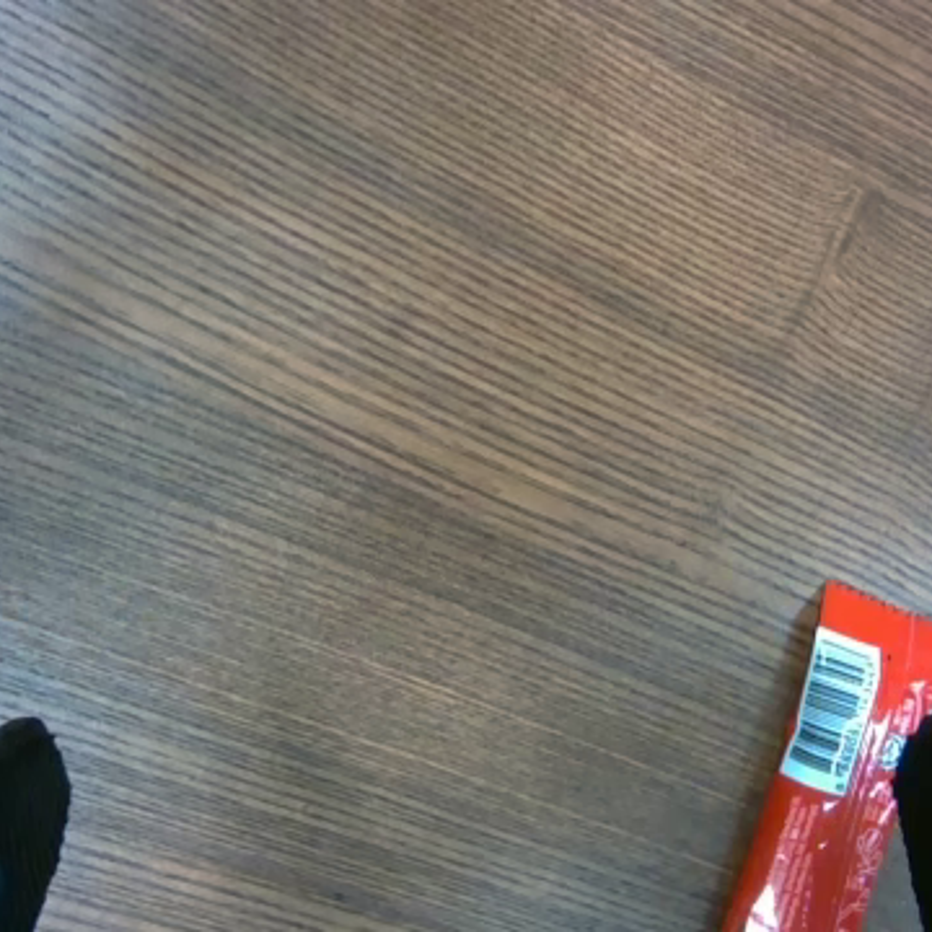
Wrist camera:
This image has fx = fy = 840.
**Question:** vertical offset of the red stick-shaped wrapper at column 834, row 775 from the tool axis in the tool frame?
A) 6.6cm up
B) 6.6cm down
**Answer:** B) 6.6cm down

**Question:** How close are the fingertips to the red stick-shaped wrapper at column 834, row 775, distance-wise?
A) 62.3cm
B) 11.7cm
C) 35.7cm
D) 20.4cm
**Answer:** B) 11.7cm

